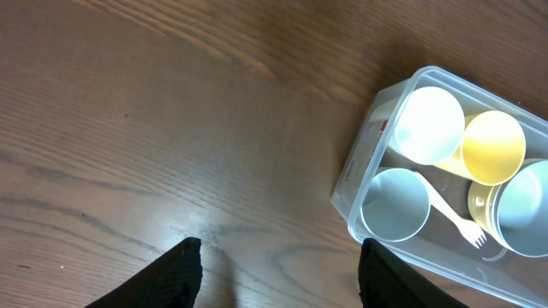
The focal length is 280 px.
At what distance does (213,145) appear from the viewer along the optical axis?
1.120ft

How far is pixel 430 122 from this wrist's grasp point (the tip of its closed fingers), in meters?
0.25

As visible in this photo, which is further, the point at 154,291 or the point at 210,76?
the point at 210,76

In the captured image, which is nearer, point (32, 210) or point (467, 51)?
point (32, 210)

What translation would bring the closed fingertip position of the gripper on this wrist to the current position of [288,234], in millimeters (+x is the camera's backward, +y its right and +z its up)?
(-270, 18, -72)

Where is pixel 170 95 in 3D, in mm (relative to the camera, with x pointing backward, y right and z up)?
(-329, -125, 70)

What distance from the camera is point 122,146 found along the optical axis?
0.33 m

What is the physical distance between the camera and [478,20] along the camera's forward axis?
364mm

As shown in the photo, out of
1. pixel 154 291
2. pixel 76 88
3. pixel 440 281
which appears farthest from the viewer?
pixel 440 281

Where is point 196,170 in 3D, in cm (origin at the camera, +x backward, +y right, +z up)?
(-34.2, -9.8, -2.0)

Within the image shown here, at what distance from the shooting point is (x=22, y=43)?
30.4 cm

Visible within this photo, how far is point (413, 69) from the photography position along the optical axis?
1.185 ft

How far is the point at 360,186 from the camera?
0.900 feet

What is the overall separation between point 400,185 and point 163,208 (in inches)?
11.19

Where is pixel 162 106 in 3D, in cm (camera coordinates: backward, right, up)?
(-32.9, -13.5, 5.7)

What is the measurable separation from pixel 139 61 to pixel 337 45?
0.781 feet

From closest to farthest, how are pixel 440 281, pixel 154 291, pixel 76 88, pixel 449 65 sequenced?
pixel 154 291 → pixel 76 88 → pixel 449 65 → pixel 440 281

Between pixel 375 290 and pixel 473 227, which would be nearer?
pixel 375 290

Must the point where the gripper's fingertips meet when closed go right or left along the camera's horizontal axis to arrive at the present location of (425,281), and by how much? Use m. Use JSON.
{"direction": "right", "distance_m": 0.036}

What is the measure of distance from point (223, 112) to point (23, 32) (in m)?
0.23

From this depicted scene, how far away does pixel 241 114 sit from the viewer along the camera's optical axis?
0.34 m

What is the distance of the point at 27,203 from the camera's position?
1.058 feet

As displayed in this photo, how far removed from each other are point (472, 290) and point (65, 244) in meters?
0.56

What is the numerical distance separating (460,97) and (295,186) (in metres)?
0.21

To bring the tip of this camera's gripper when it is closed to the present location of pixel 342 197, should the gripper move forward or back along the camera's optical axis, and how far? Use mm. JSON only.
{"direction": "forward", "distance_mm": 233}

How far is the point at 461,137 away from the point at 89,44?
414mm

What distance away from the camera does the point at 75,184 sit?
32.7cm
